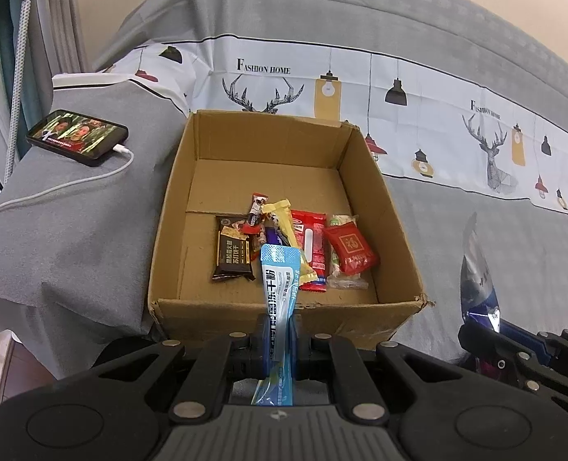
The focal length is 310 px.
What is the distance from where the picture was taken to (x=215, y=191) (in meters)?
0.486

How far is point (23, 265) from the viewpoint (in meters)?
0.217

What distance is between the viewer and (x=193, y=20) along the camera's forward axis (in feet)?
1.917

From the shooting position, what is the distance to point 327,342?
0.323 feet

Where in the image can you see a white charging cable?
(55, 189)

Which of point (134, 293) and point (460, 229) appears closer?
point (134, 293)

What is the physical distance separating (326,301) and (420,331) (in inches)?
6.26

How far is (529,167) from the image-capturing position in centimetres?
70.1

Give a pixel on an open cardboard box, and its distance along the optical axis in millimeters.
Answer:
(376,207), 427 millimeters

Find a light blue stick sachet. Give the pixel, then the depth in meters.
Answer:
(279, 284), 0.158 meters

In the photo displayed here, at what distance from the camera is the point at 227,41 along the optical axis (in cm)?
59.1

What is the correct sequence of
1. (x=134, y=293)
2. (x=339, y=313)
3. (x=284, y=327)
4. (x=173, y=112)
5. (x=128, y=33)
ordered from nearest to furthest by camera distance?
1. (x=284, y=327)
2. (x=339, y=313)
3. (x=134, y=293)
4. (x=173, y=112)
5. (x=128, y=33)

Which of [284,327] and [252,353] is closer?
[252,353]

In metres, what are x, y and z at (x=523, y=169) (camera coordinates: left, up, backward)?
(-0.722, 0.197, -0.696)

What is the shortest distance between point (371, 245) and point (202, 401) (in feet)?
1.310

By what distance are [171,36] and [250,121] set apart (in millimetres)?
386

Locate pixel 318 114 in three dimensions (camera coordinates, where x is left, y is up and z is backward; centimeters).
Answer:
(-7.9, 27.1, -67.1)

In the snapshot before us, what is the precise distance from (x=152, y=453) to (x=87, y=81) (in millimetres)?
564

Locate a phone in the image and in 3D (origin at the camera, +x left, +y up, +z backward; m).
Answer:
(78, 136), at (0.272, 0.129, -0.324)

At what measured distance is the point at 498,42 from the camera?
600mm

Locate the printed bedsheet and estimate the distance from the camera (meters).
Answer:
(453, 137), 0.676 meters

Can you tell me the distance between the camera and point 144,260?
345 millimetres
